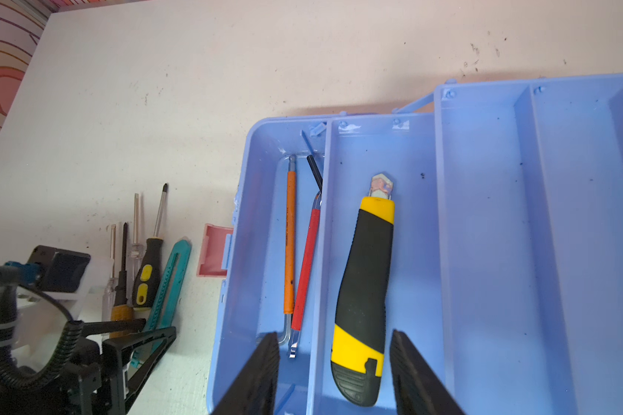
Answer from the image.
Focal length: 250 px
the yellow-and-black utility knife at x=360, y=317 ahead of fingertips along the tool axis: 7 centimetres
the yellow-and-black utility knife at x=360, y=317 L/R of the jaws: Right
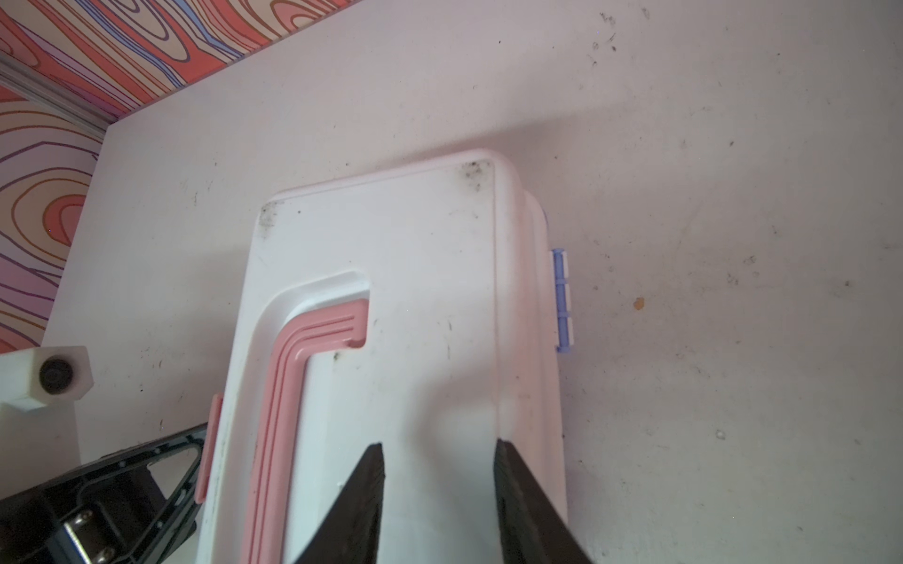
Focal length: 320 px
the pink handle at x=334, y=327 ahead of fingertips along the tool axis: 5 centimetres
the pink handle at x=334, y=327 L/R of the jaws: Left
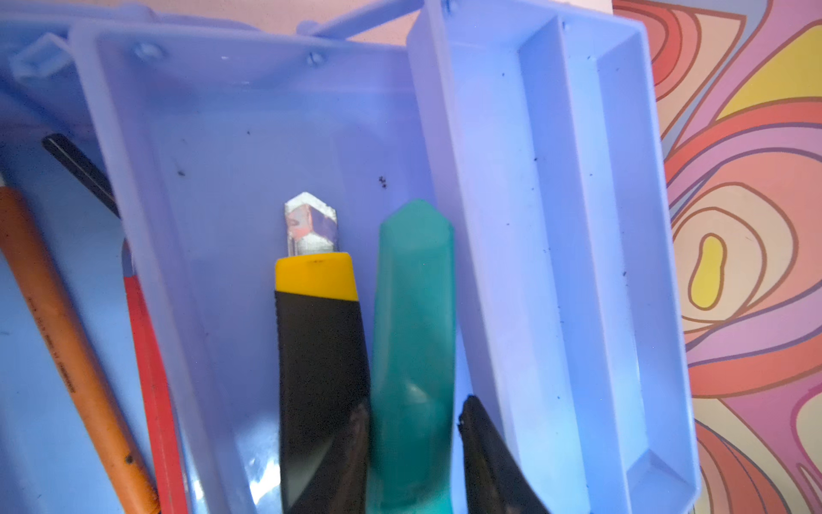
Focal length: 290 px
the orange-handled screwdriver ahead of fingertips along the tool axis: 2 centimetres
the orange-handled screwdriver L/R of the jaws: Left
